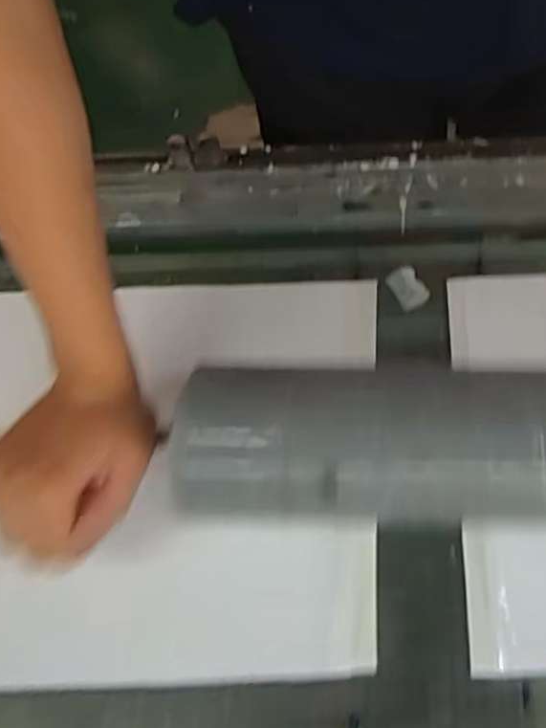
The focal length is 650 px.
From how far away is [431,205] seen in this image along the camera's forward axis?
0.664 meters

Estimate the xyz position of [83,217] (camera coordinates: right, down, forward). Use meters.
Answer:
(-0.123, -0.107, 0.476)

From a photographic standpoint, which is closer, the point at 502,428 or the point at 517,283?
the point at 502,428

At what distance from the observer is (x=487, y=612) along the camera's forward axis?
1.611 ft

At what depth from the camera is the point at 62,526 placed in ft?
1.639

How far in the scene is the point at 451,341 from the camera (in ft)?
1.931

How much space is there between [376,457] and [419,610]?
5.28 inches

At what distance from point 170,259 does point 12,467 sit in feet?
0.834

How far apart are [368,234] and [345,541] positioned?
0.321 metres

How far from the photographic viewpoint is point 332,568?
528mm

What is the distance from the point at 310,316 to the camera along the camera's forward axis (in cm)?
64.3

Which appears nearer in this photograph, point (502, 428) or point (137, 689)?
point (502, 428)

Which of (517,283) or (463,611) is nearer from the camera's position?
(463,611)

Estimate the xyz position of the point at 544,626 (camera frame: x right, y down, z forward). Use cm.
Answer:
(19.7, 18.0, 47.3)

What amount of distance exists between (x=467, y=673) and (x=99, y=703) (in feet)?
0.834

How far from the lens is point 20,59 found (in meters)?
0.399

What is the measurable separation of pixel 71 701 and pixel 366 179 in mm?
495

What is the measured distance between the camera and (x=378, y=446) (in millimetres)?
452

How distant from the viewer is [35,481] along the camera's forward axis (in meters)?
0.489

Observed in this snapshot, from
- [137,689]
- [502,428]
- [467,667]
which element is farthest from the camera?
[137,689]

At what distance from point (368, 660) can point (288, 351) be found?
10.20 inches

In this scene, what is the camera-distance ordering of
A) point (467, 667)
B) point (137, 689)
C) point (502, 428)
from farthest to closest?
point (137, 689) → point (467, 667) → point (502, 428)

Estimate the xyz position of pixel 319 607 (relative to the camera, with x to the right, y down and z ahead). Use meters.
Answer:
(0.044, 0.170, 0.523)
